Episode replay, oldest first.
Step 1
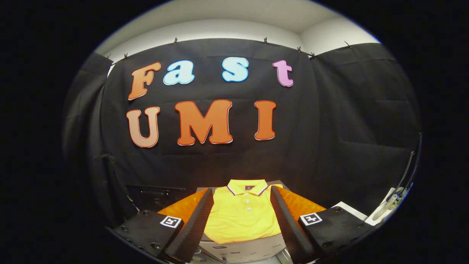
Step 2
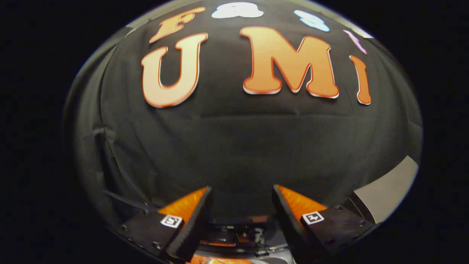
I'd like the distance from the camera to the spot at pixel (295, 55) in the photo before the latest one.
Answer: Approximately 99 cm
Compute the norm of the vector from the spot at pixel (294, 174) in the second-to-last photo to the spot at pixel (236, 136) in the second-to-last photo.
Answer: Approximately 69 cm
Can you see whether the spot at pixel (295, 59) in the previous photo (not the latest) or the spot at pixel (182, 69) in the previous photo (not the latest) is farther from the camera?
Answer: The spot at pixel (295, 59) in the previous photo (not the latest)
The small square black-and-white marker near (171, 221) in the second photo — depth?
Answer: Approximately 6 cm
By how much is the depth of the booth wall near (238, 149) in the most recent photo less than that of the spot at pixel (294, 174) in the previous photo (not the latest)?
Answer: 60 cm
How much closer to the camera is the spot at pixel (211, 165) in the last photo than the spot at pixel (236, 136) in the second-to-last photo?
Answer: 43 cm
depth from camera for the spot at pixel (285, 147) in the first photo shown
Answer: Approximately 96 cm
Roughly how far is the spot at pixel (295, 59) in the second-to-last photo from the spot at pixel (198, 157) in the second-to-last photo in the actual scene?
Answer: Approximately 139 cm
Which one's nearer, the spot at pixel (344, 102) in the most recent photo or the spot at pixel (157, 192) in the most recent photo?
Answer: The spot at pixel (344, 102) in the most recent photo
